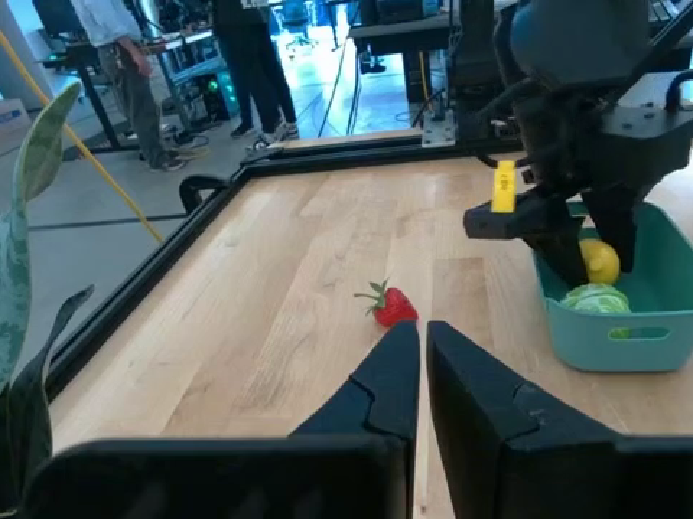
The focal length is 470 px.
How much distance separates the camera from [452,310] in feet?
1.270

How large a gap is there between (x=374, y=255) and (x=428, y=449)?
0.782ft

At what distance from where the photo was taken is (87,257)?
2598 millimetres

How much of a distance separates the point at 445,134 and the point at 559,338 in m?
0.470

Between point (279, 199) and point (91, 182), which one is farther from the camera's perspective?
point (91, 182)

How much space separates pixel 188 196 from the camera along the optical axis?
0.693 meters

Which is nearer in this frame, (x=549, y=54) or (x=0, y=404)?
(x=0, y=404)

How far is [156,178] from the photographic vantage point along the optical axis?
355.4 cm

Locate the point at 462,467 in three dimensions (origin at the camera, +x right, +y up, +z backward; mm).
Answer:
(19, -35, -76)

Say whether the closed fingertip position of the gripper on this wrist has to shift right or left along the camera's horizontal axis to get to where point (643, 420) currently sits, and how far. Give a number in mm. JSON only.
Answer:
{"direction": "right", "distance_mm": 159}

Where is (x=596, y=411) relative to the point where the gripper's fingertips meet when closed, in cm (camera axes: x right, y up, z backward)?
(13.6, -7.4, -16.7)

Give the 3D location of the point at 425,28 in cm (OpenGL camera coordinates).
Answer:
(17.7, 51.6, -103.3)

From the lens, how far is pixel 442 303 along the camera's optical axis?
15.64 inches

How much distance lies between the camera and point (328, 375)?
0.351 meters

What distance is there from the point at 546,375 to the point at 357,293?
0.184 meters

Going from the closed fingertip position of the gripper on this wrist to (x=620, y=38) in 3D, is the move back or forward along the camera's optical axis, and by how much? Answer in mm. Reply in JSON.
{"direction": "forward", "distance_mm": 139}

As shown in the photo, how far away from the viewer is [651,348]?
272 millimetres

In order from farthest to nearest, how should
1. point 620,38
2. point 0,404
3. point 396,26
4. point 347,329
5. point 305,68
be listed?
point 305,68, point 396,26, point 347,329, point 620,38, point 0,404

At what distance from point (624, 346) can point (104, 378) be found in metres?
0.394

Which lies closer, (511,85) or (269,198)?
(511,85)

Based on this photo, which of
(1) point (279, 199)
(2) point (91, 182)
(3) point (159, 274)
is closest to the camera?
(3) point (159, 274)

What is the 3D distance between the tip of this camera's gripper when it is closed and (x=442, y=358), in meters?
0.022

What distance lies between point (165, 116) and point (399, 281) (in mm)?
4003

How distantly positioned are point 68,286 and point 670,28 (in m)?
2.530

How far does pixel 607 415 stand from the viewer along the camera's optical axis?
27.0cm

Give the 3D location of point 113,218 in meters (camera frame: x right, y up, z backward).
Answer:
(-1.440, 0.254, -3.013)

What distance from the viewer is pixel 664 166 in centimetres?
27.9
